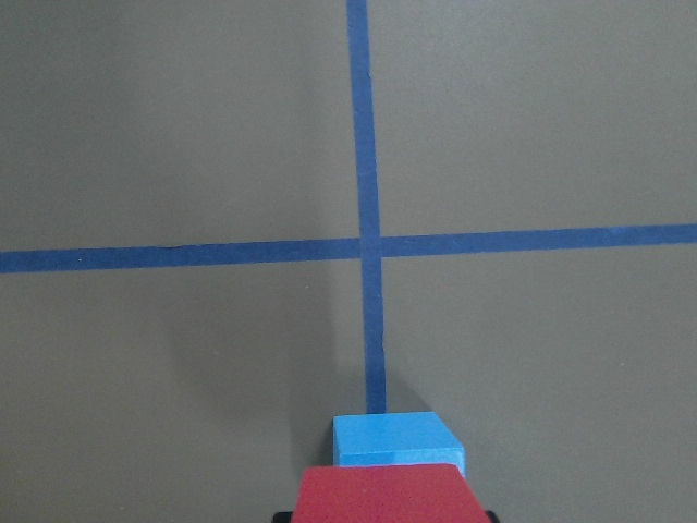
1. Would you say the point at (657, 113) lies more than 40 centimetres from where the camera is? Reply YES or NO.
NO.
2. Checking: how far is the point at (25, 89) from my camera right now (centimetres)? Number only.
23.3
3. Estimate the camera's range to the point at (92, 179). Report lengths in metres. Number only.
0.236
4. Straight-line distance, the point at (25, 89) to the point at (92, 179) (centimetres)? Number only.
5.1
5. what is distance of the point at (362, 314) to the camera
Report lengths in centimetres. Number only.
24.6
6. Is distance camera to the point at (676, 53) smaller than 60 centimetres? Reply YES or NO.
YES.
